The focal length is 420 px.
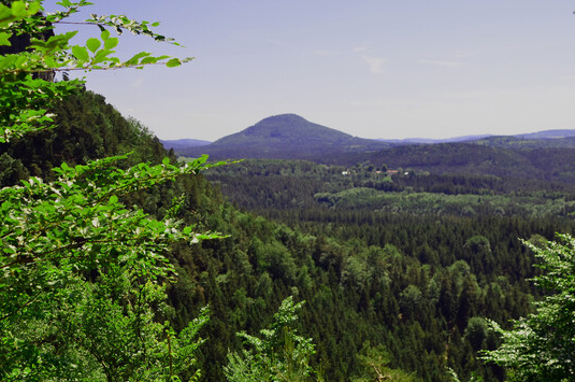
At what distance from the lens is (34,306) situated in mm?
6556

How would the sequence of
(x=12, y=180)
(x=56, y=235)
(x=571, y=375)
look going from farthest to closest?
(x=12, y=180) > (x=571, y=375) > (x=56, y=235)

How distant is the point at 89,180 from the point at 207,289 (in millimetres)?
73058

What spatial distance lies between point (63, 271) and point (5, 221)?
0.62 meters

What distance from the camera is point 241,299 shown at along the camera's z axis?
7633cm

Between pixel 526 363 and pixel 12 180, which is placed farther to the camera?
pixel 12 180

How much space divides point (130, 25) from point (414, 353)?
86.1m

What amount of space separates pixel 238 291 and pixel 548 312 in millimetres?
70192

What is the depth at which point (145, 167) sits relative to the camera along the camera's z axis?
12.0 ft

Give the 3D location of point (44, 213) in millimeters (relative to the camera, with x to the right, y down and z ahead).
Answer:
(-1692, 130, 3309)

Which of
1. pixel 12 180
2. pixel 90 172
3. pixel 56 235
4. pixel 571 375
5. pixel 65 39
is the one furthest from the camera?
pixel 12 180

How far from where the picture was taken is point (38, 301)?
622cm

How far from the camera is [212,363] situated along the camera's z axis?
189 ft

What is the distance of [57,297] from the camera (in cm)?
616

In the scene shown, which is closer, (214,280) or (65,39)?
(65,39)

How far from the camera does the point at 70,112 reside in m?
78.8

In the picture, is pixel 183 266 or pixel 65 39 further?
pixel 183 266

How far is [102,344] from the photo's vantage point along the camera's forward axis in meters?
9.36

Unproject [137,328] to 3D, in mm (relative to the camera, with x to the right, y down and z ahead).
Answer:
(-2946, 2707, 9441)

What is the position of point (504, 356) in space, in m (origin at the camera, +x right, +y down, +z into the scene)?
(5.34, 3.99, 10.17)

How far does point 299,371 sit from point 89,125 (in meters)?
82.9

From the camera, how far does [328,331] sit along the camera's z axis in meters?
72.8

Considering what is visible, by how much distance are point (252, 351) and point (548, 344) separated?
26.6 feet
